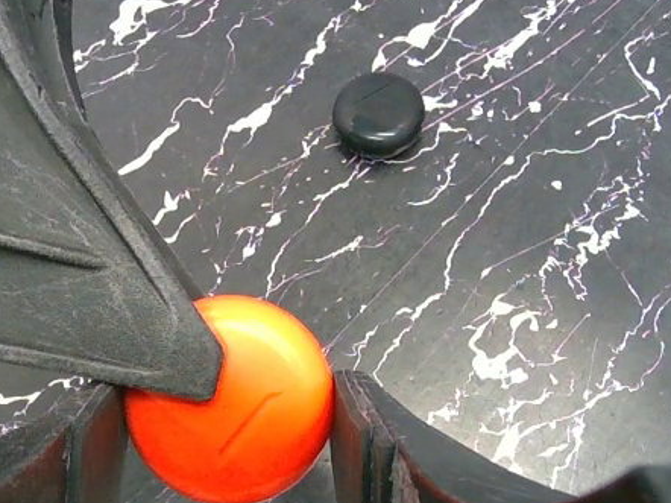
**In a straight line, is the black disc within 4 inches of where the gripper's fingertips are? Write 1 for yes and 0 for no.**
0

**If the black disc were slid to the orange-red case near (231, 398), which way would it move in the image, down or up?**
down

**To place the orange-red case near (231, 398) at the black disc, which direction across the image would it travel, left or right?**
right

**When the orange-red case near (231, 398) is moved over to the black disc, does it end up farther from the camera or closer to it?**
farther

